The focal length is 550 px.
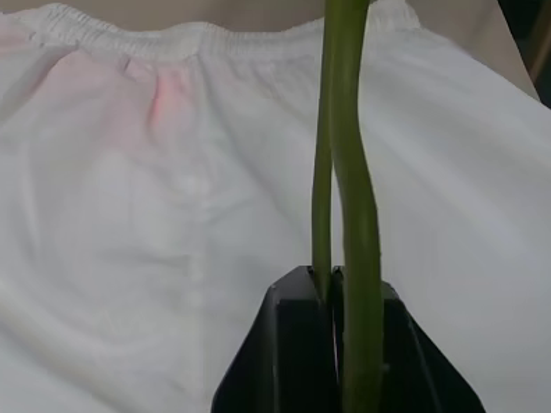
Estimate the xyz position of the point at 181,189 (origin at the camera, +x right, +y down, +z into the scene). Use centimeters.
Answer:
(-4.2, -0.7, 24.4)

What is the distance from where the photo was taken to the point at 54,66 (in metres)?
0.277

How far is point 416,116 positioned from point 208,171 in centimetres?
10.2

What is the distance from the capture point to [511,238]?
0.750ft

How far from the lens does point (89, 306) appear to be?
0.215 meters

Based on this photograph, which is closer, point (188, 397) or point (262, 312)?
point (262, 312)

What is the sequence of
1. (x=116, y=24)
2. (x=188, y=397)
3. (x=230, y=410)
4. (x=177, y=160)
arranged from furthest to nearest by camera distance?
(x=116, y=24) > (x=177, y=160) > (x=188, y=397) > (x=230, y=410)

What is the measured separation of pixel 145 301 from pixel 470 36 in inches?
9.15

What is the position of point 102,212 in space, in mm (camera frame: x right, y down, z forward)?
(-76, 3, 237)

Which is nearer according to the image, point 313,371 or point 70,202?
point 313,371

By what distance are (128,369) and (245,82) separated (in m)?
0.153

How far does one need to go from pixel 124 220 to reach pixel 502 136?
176 mm

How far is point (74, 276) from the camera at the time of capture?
222 millimetres

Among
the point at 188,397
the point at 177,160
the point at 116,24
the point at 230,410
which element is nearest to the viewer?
the point at 230,410

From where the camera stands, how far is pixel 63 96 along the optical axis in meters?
0.267

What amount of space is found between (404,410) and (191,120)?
8.75 inches

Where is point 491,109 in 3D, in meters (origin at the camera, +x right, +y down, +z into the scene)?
(0.102, -0.046, 0.266)

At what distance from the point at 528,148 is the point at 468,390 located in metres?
0.217

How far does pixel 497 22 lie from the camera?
1.055ft

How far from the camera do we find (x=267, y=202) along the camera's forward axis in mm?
242

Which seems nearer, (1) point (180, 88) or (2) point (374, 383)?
(2) point (374, 383)

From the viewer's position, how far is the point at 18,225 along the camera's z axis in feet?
0.765

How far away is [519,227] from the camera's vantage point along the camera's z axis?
0.230 metres
